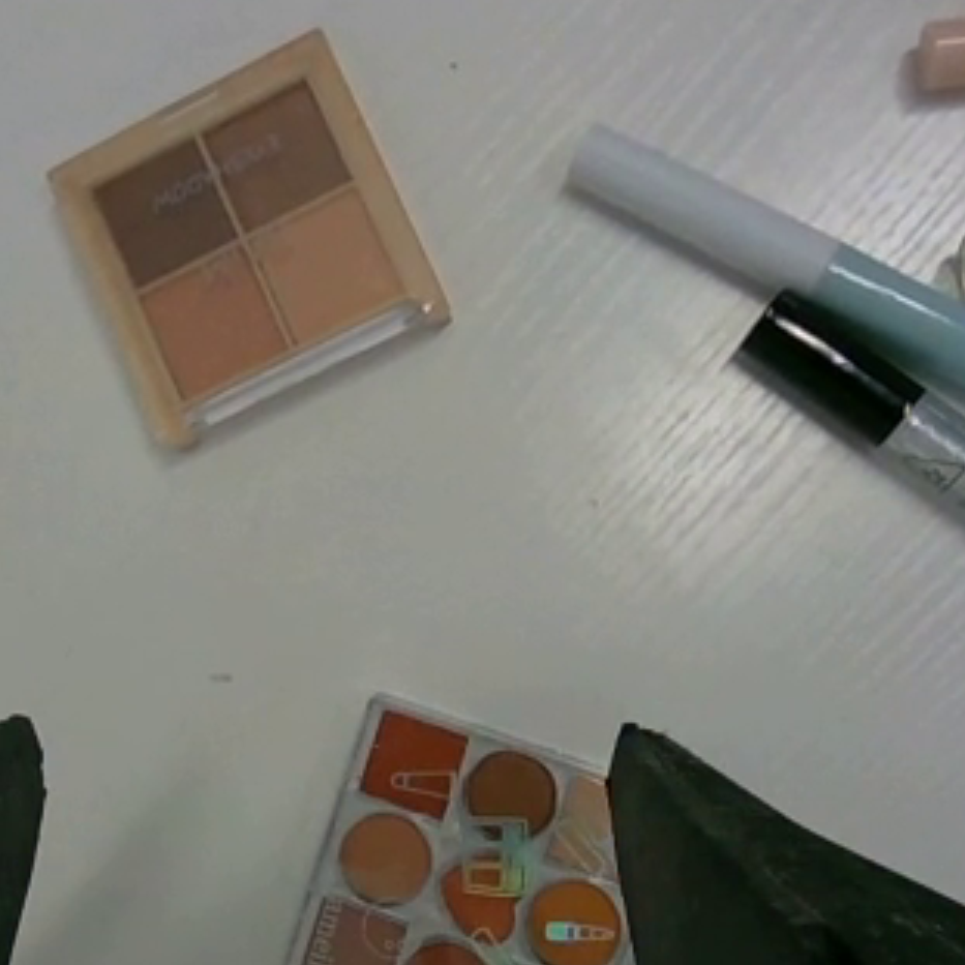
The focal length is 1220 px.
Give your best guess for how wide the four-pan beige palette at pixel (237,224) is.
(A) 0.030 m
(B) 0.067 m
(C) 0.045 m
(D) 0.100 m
B
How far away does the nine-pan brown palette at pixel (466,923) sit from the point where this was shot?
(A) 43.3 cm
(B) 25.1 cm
B
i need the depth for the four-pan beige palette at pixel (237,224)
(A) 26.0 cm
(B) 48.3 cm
A
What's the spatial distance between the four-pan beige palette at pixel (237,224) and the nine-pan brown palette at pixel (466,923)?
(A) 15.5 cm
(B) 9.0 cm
A
